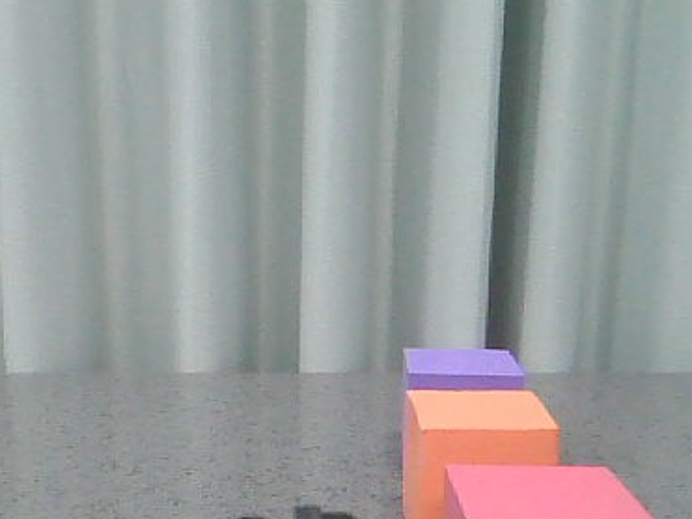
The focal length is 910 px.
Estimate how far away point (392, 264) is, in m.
0.735
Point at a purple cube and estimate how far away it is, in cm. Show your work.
Location: (429, 370)
Opposite edges: (405, 369), (523, 369)
Apparent size = 523 − 405 = 118 px
Real size ≈ 6.3 cm
Distance from the camera = focal length × real size ÷ apparent size = 910 × 6.3 ÷ 118 = 48.6 cm
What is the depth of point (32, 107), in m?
0.681
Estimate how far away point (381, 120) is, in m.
0.699
